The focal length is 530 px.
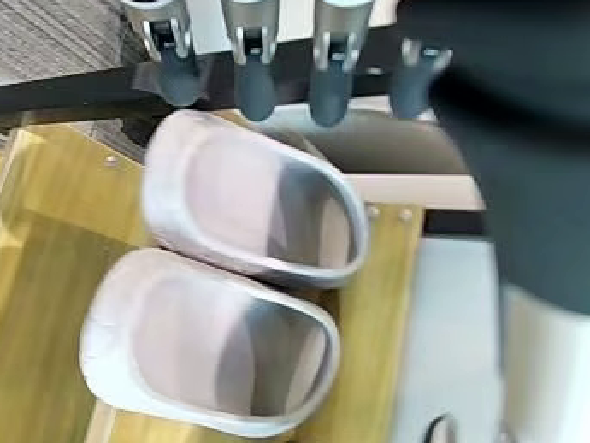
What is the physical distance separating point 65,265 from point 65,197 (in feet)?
0.18

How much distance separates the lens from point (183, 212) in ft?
0.88

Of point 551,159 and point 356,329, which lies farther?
point 356,329

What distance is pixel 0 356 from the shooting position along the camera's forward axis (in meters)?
0.40

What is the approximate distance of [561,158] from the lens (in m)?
0.06

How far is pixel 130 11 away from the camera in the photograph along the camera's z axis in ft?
0.44

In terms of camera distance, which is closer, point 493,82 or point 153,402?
point 493,82

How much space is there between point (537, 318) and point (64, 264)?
1.335 ft

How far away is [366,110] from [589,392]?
0.18 meters

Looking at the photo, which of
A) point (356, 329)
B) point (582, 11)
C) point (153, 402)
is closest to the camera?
point (582, 11)

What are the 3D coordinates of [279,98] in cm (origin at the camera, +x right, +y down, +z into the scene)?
(-0.7, -6.1, 26.0)

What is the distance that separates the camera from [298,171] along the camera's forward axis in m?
0.34

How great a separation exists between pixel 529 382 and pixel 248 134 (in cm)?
23.7

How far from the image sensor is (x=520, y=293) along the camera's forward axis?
81 mm

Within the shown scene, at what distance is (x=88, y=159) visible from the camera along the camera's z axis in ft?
1.43

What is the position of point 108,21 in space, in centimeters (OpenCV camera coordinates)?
(-25.6, -27.7, 74.4)

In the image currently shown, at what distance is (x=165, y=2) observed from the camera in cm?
13.0

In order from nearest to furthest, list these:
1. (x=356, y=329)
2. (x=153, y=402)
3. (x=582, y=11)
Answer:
(x=582, y=11) → (x=153, y=402) → (x=356, y=329)

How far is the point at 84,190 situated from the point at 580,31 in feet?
1.43

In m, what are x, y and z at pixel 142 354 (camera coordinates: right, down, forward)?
(-0.071, 0.063, 0.258)

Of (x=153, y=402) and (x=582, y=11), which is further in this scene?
(x=153, y=402)

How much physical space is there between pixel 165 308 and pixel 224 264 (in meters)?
0.05

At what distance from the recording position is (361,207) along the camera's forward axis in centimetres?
35.2
